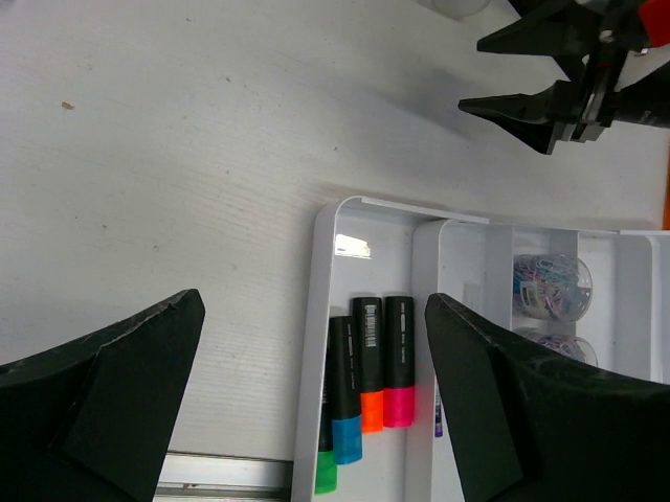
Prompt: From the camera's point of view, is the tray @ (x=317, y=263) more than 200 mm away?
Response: yes

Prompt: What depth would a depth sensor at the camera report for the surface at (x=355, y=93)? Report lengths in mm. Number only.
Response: 332

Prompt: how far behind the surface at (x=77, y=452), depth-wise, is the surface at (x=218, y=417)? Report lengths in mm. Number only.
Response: 213

